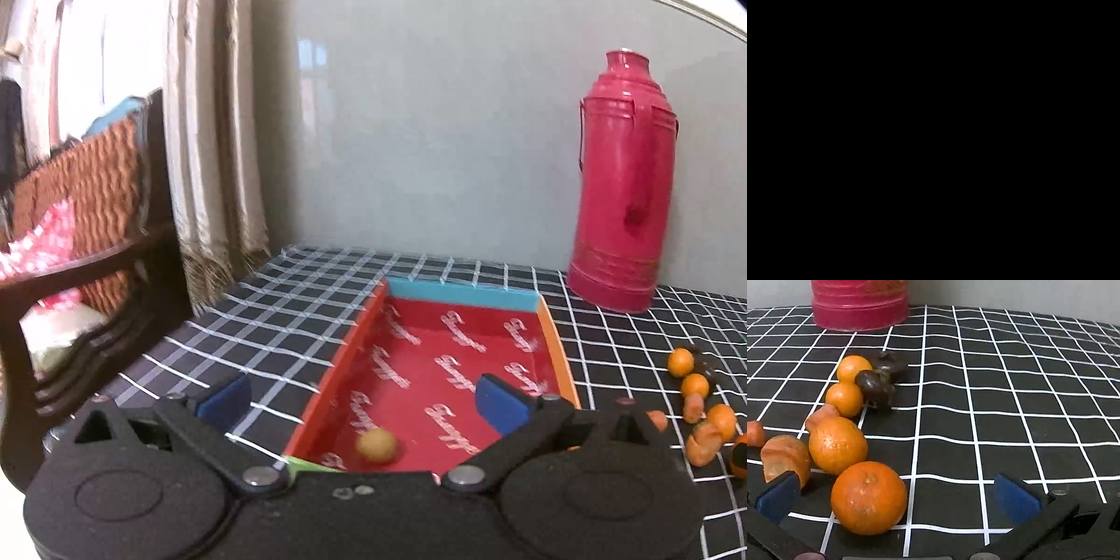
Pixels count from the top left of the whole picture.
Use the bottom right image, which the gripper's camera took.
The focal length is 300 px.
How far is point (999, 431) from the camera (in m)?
0.230
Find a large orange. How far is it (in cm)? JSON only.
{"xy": [869, 498], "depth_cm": 14.5}
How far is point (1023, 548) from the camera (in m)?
0.059
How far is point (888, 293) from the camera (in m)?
0.386
